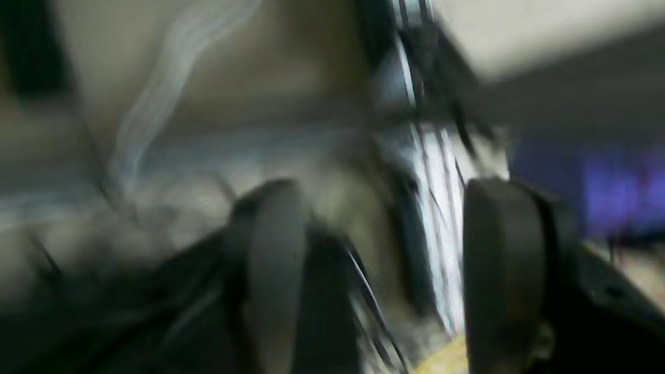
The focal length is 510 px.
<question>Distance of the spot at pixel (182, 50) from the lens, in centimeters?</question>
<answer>Roughly 31.8 centimeters.</answer>
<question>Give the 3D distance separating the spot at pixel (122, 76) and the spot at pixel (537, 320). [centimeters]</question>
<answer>Roughly 29.5 centimeters.</answer>
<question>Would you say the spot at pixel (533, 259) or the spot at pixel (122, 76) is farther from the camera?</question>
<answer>The spot at pixel (122, 76).</answer>
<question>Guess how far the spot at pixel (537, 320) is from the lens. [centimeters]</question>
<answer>Roughly 8.1 centimeters.</answer>
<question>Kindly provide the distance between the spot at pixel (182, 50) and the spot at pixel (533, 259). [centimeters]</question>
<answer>Roughly 27.9 centimeters.</answer>
